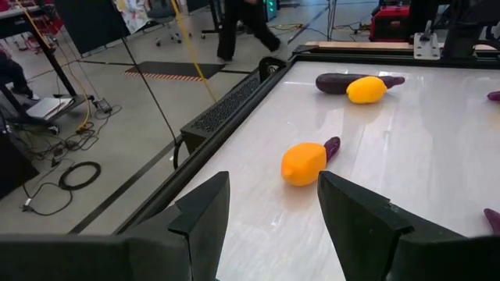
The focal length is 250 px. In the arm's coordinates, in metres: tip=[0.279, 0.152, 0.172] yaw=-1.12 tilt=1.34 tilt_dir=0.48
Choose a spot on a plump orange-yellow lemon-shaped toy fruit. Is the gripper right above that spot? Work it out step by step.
Plump orange-yellow lemon-shaped toy fruit: at (367, 89)
Where the gripper would land: below the image
Gap right in the image ≈ 0.186 m
Gap up in the image ≈ 0.361 m
Image right, in the arm's axes = (cos(yaw), sin(yaw)) = (cos(-1.12), sin(-1.12)) = (0.436, -0.900)
Image up, in the arm's axes = (-sin(yaw), cos(yaw)) = (0.900, 0.436)
Move = gap right · image right + gap up · image up = 0.186 · (0.436, -0.900) + 0.361 · (0.900, 0.436) = (0.406, -0.010) m
Goal = tip + move = (0.279, 0.152) + (0.406, -0.010) = (0.685, 0.142) m
Distance to move = √(0.406² + (-0.010)²) = 0.406 m
Lined up (within 0.02 m)? 0.406 ≥ 0.02, so no
